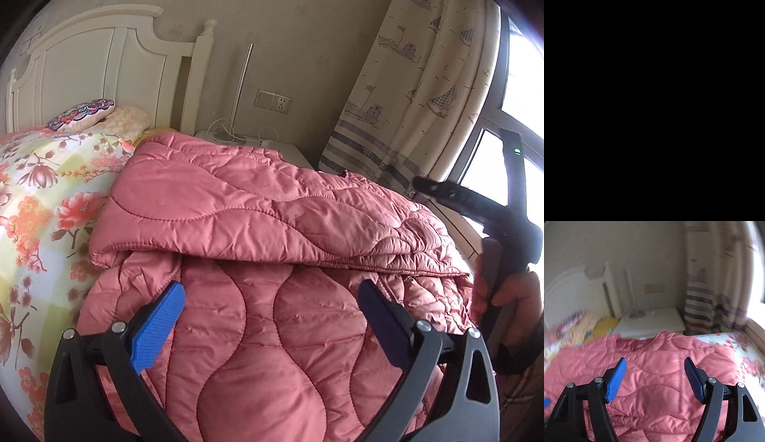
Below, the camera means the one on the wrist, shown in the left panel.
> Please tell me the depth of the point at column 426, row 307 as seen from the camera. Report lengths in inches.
6.6 inches
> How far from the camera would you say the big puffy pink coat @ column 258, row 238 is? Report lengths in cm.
15.1 centimetres
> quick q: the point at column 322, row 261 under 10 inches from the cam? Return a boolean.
true
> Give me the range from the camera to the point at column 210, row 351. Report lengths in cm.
10.0 centimetres
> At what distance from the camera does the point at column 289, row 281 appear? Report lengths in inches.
6.3 inches
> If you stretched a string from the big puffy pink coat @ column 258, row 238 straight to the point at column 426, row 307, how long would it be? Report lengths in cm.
19.9 centimetres
